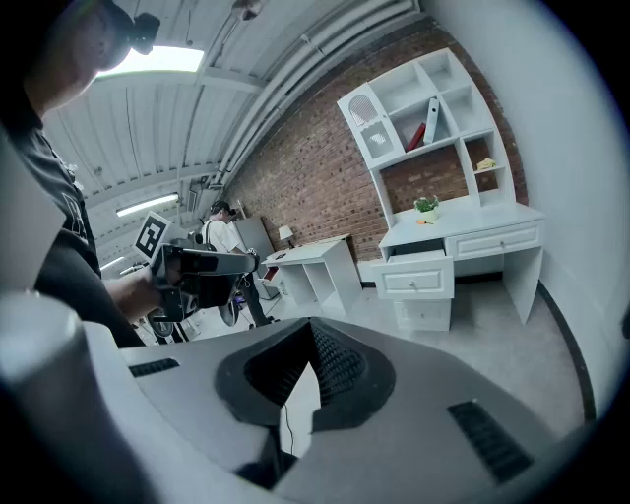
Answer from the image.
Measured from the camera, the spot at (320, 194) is 1.79m away.
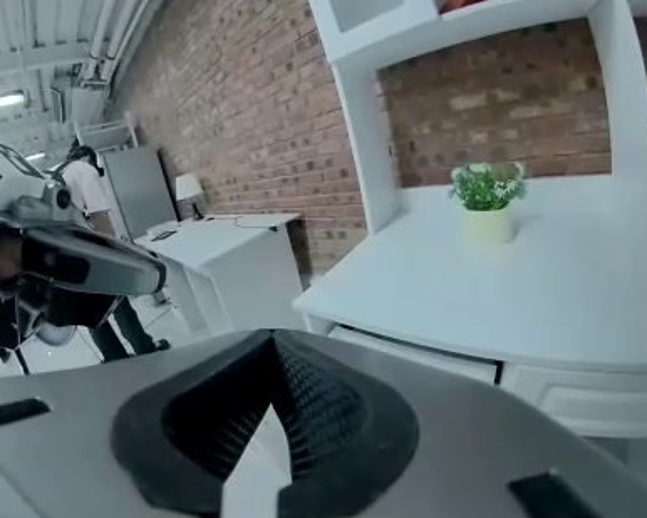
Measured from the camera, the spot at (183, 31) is 1.12m away.
